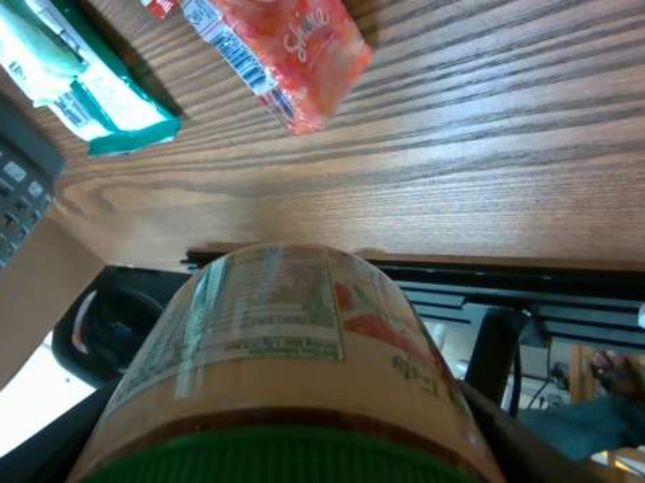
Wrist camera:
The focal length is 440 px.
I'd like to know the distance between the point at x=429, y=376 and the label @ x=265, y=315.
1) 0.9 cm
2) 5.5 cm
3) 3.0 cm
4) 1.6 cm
3
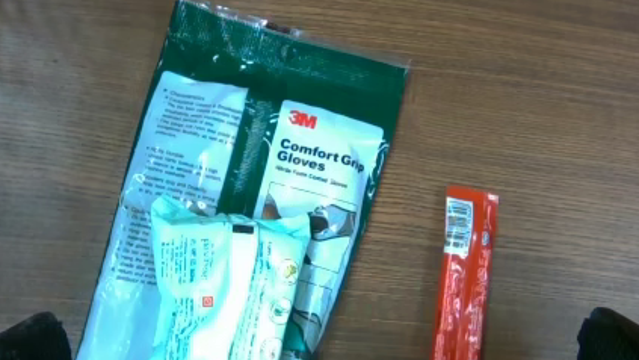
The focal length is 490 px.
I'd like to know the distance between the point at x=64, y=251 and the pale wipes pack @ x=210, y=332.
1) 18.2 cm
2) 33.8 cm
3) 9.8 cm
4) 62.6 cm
3
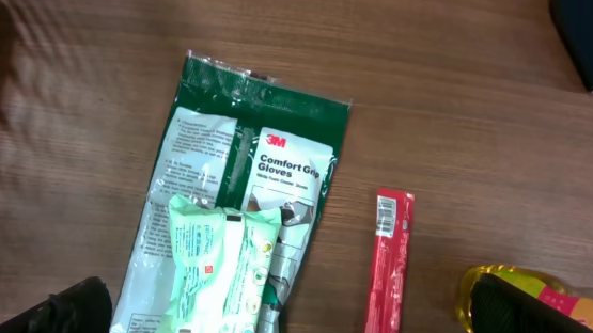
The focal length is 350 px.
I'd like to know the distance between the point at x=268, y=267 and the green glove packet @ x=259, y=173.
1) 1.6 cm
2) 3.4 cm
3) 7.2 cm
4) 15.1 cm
3
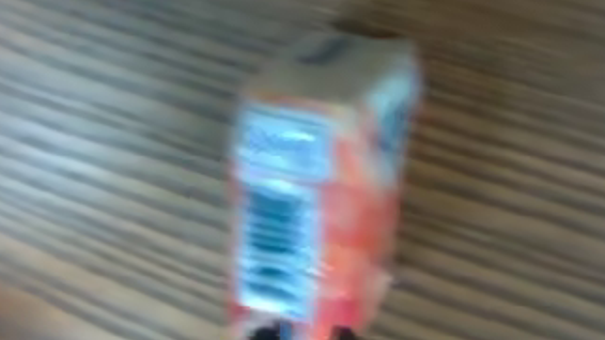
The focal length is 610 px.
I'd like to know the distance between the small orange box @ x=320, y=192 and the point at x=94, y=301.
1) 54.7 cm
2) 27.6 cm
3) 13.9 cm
3
